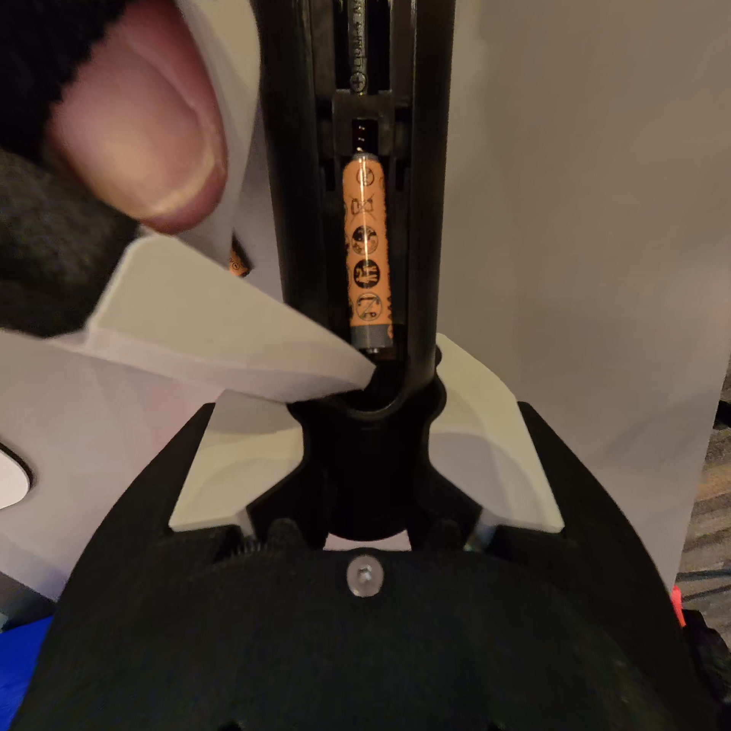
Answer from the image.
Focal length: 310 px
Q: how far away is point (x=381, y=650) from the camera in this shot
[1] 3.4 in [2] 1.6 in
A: [2]
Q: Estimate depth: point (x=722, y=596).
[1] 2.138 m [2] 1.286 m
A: [1]
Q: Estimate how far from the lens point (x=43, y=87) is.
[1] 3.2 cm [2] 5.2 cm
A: [1]
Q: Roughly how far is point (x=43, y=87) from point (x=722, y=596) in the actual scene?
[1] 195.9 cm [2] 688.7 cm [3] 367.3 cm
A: [3]
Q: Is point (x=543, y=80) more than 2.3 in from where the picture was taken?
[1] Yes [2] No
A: [1]
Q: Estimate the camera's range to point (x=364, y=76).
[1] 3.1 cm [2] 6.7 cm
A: [2]
